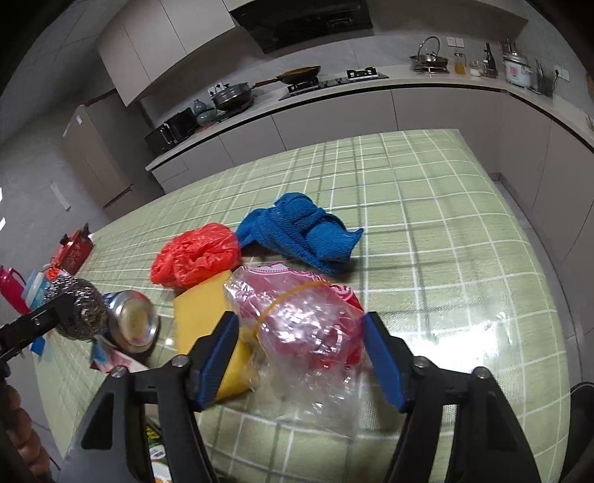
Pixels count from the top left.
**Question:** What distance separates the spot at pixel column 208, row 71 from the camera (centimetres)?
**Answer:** 143.5 cm

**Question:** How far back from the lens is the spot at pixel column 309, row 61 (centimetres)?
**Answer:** 133.9 cm

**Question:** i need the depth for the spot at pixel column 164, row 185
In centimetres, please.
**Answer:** 186.5 cm

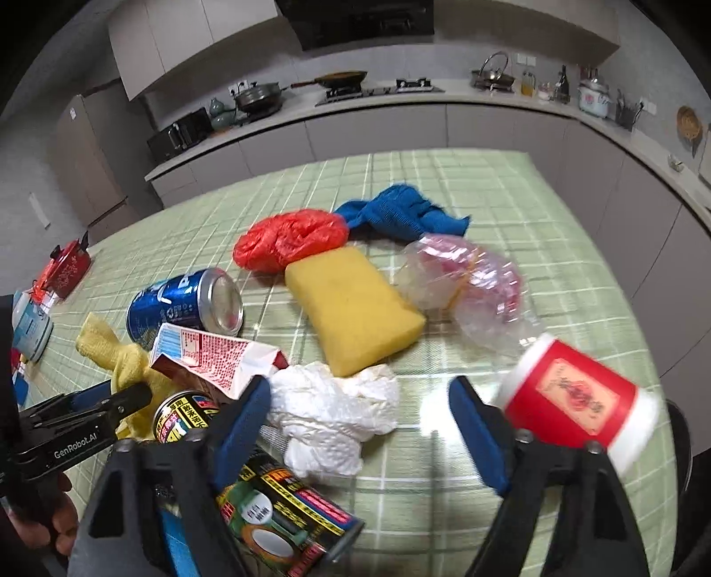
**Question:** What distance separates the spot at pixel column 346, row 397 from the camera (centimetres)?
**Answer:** 12.1 cm

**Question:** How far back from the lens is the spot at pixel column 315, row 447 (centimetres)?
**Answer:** 10.8 cm

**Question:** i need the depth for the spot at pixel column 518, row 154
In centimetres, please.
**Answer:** 36.0 cm

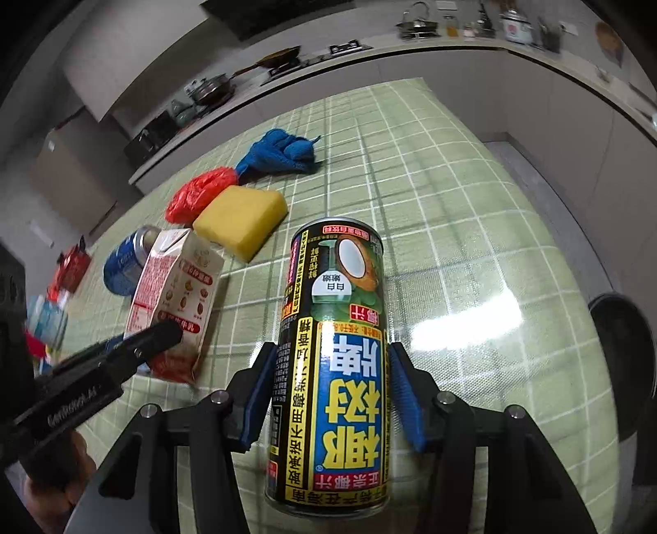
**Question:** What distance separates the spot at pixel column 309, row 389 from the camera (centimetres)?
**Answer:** 8.5 cm

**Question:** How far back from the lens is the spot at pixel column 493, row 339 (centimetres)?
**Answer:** 11.1 cm

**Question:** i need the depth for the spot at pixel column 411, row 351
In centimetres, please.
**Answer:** 12.6 cm

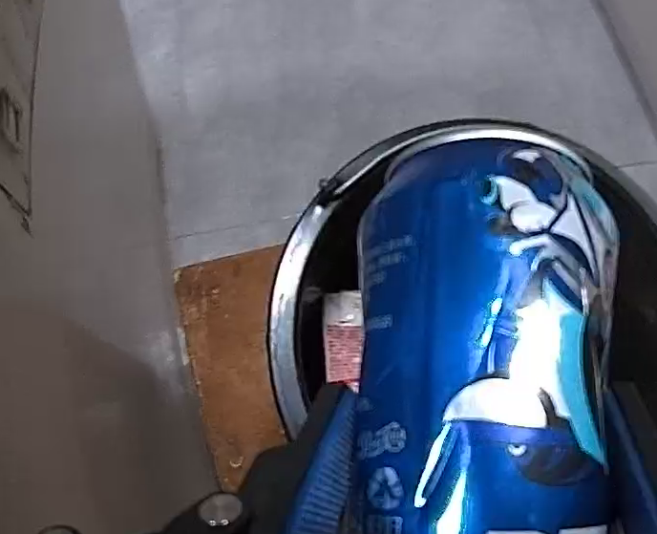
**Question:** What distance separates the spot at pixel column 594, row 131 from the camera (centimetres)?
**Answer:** 112.6 cm

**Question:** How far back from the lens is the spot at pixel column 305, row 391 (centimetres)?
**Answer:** 26.7 cm

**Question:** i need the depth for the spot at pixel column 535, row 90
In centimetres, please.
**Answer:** 113.9 cm

